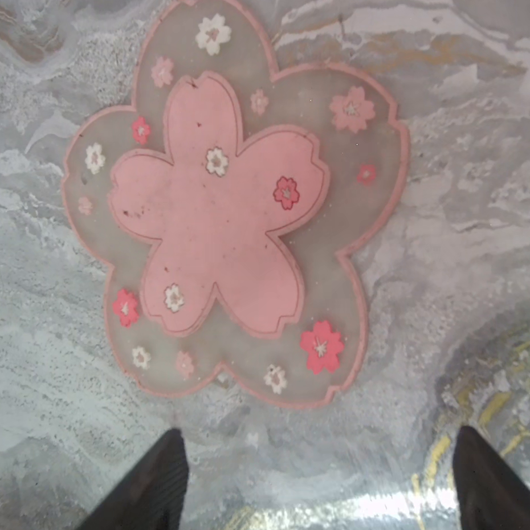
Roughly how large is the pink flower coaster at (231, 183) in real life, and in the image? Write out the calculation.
True size ≈ 14.1 cm
Edges: (182, 394), (267, 35)
Size in the image = √((267 - 182)² + (394 - 35)²) = 369 px
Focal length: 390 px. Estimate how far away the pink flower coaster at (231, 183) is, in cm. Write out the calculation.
Depth = focal length · true size / size in the image = 390 · 14.1 / 369 = 14.9 cm
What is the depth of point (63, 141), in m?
0.18
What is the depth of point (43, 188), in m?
0.18
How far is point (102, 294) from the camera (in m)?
0.17
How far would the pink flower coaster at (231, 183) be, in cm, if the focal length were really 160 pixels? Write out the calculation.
Depth = focal length · true size / size in the image = 160 · 14.1 / 369 = 6.1 cm
